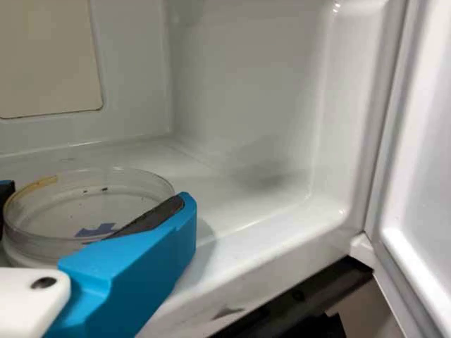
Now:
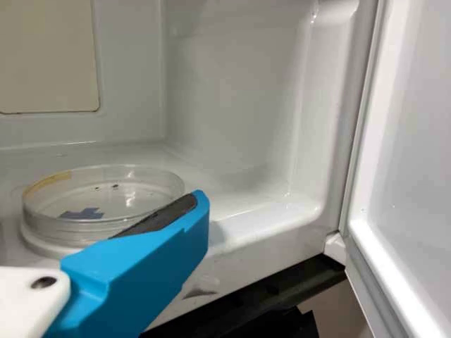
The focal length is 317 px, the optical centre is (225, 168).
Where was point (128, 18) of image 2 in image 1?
[131, 55]
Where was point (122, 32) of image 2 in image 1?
[125, 69]
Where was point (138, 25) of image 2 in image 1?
[141, 61]
